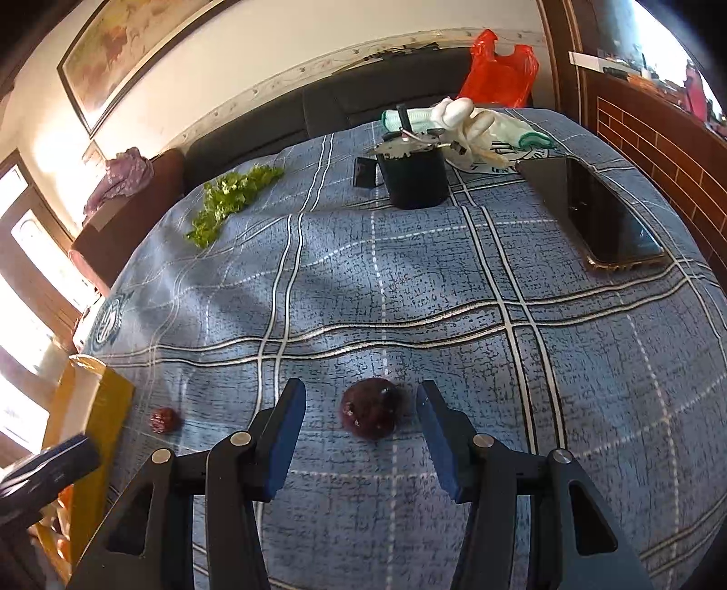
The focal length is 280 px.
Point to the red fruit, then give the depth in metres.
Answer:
(164, 420), 0.158 metres

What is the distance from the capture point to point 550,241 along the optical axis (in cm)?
15.3

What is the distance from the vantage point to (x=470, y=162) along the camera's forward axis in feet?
0.740

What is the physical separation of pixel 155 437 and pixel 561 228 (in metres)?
0.349

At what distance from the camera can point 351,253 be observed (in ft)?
0.655

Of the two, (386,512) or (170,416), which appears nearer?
(386,512)

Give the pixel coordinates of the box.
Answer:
(96, 409)

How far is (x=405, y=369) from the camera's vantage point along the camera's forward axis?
0.140m

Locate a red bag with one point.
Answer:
(498, 73)

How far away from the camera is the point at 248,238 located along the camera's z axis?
0.931 feet

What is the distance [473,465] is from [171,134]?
7.001ft

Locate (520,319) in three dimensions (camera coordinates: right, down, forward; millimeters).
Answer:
(86, 3, 131)

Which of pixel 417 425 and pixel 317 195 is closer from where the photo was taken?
pixel 417 425

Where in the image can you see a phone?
[605, 213]

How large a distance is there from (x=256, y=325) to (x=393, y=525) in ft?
0.520

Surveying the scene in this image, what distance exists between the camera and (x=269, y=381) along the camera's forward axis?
0.537 ft

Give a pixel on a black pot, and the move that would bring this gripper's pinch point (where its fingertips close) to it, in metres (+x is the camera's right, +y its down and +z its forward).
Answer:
[416, 177], offset (0.045, -0.146, 0.074)

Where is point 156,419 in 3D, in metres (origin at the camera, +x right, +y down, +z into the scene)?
(-0.153, 0.080, 0.159)

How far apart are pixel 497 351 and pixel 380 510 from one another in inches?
3.73

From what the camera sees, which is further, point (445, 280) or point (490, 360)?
point (445, 280)

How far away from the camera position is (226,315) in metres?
0.212

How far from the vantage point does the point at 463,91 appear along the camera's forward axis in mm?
708

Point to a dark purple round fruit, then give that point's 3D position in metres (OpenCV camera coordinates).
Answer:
(370,409), at (0.005, 0.042, 0.118)
